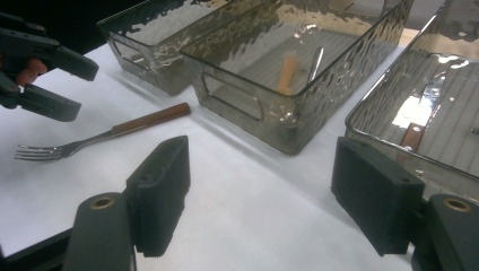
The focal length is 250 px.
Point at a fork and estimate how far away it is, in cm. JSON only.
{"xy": [103, 136], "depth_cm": 30.0}
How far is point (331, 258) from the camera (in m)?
0.178
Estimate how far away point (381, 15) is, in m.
0.339
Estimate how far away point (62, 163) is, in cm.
28.4
